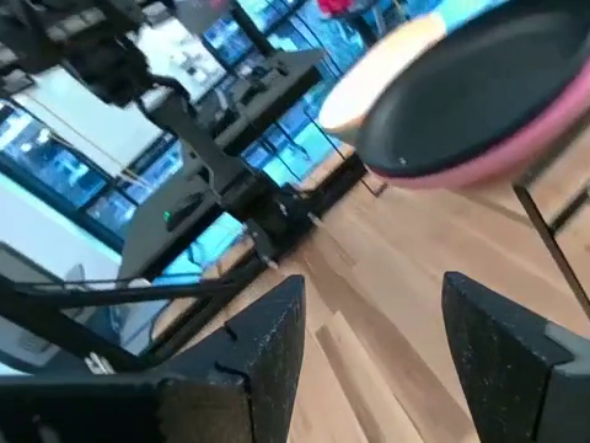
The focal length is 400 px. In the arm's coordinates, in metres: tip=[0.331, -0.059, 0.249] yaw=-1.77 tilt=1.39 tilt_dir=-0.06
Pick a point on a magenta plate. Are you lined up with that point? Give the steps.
Magenta plate: pixel (577, 105)
Going straight down, the gripper lands: below the image
Gap right in the image ~ 0.103 m
Gap up in the image ~ 0.144 m
Image right, in the arm's axes = (cos(yaw), sin(yaw)) = (cos(-1.77), sin(-1.77)) = (-0.198, -0.980)
Image up, in the arm's axes = (-sin(yaw), cos(yaw)) = (0.980, -0.198)
Move = gap right * image right + gap up * image up = 0.103 * (-0.198, -0.980) + 0.144 * (0.980, -0.198) = (0.121, -0.129) m
Goal = tip + move = (0.331, -0.059) + (0.121, -0.129) = (0.452, -0.188) m
Length of the move = sqrt(0.121**2 + (-0.129)**2) = 0.177 m
Lined up (within 0.02 m)? 0.177 >= 0.02, so no
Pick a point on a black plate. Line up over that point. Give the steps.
Black plate: pixel (489, 74)
Going straight down, the gripper lands: below the image
Gap right in the image ~ 0.088 m
Gap up in the image ~ 0.251 m
Image right, in the arm's axes = (cos(yaw), sin(yaw)) = (cos(-1.77), sin(-1.77)) = (-0.198, -0.980)
Image up, in the arm's axes = (-sin(yaw), cos(yaw)) = (0.980, -0.198)
Move = gap right * image right + gap up * image up = 0.088 * (-0.198, -0.980) + 0.251 * (0.980, -0.198) = (0.229, -0.136) m
Goal = tip + move = (0.331, -0.059) + (0.229, -0.136) = (0.560, -0.195) m
Length of the move = sqrt(0.229**2 + (-0.136)**2) = 0.266 m
Lined up to begin with (within 0.02 m)? 0.266 >= 0.02, so no
